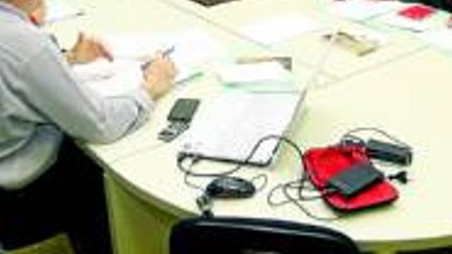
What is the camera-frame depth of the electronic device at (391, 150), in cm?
151.0
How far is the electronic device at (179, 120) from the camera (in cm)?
171.1
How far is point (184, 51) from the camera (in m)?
2.189
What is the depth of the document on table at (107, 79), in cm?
196.5
